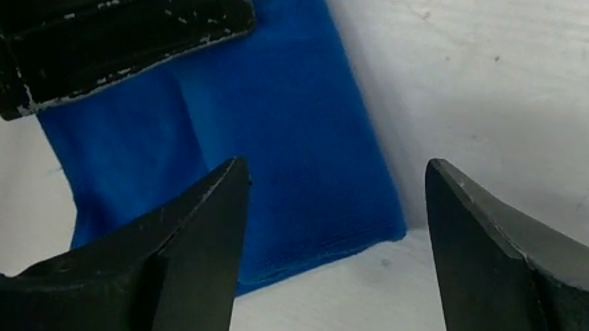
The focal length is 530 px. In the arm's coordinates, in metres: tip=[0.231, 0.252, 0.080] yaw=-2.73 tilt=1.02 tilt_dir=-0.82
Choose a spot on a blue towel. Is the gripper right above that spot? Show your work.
Blue towel: at (269, 96)
Where the gripper would land: (417, 162)
Gap right in the image: about -0.042 m
Gap up in the image: about 0.025 m
Image right, in the arm's axes = (cos(yaw), sin(yaw)) = (cos(-2.73), sin(-2.73)) = (-0.916, -0.400)
Image up, in the arm's axes = (-sin(yaw), cos(yaw)) = (0.400, -0.916)
Move = gap right * image right + gap up * image up = -0.042 * (-0.916, -0.400) + 0.025 * (0.400, -0.916) = (0.048, -0.006) m
Goal = tip + move = (0.231, 0.252) + (0.048, -0.006) = (0.279, 0.246) m
Length of the move = sqrt(0.048^2 + (-0.006)^2) = 0.048 m
Lined up (within 0.02 m)? 0.048 >= 0.02, so no
